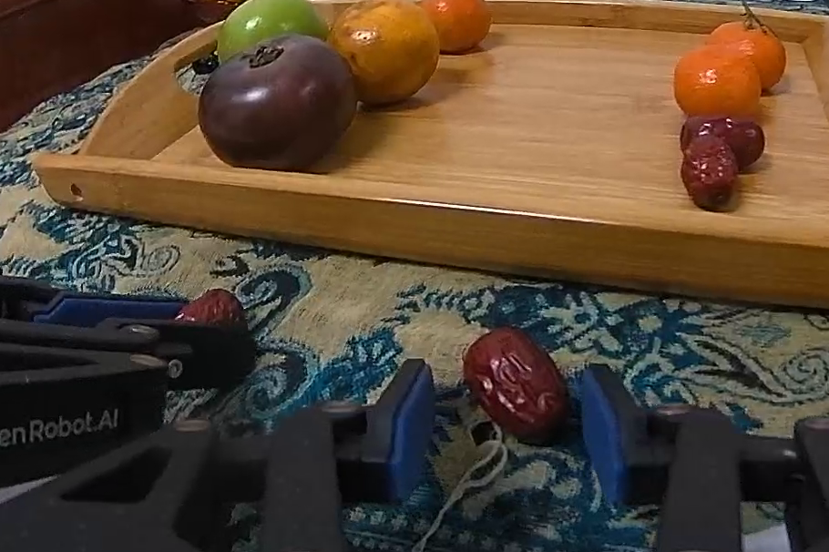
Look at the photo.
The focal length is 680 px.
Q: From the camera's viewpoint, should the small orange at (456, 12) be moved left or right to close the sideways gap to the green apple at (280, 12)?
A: left
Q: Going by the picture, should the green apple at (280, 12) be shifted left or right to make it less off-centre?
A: right
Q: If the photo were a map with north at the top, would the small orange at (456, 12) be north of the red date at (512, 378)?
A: yes
